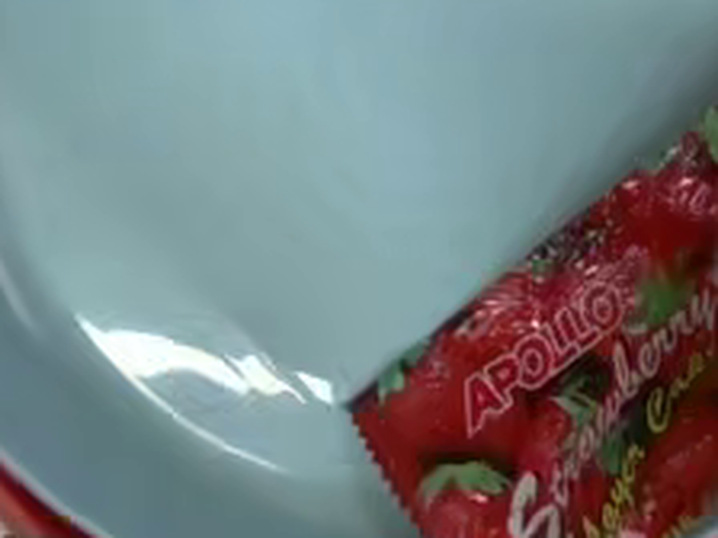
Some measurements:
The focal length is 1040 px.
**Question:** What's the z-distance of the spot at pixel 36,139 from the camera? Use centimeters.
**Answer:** 20.3 centimeters

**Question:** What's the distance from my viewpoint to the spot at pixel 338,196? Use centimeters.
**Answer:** 19.7 centimeters

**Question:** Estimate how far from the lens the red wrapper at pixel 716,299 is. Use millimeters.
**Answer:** 161 millimeters

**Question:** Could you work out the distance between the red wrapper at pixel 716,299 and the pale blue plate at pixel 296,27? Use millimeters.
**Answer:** 91 millimeters

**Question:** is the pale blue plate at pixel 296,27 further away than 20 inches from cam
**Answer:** no

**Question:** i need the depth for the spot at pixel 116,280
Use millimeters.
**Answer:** 204 millimeters

